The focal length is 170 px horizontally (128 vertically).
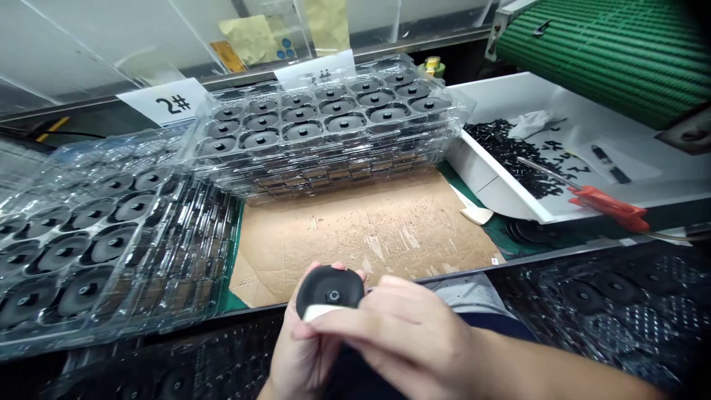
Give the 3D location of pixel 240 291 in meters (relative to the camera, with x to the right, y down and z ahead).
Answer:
(-0.204, 0.220, 0.311)

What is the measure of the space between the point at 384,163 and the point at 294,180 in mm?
195

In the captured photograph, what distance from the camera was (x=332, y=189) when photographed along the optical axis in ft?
1.384

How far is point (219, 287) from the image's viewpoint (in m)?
0.316

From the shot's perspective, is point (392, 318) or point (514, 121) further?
point (514, 121)

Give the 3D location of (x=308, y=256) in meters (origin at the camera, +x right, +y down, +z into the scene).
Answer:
(-0.090, 0.150, 0.346)

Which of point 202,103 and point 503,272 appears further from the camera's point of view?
point 503,272

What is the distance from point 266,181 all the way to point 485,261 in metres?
0.462

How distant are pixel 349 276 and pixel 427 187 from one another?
32.4cm

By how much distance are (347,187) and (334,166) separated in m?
0.094

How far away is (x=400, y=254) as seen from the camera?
330 millimetres

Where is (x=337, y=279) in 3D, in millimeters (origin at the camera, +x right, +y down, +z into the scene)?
(-14, 103, 168)

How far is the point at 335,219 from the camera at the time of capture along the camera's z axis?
38.3 cm

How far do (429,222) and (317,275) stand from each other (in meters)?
0.274

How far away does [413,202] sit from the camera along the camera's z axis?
1.265 feet

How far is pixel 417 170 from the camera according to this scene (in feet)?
1.364

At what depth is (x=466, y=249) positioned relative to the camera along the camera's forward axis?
0.324m

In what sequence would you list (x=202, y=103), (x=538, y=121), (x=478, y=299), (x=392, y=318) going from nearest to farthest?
(x=392, y=318) → (x=478, y=299) → (x=202, y=103) → (x=538, y=121)

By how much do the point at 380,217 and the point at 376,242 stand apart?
69mm

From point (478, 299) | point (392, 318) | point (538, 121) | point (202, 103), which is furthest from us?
point (538, 121)

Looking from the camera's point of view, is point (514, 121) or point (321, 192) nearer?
point (321, 192)

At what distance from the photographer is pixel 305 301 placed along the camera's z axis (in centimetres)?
14.6

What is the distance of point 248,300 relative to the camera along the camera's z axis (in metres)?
0.300
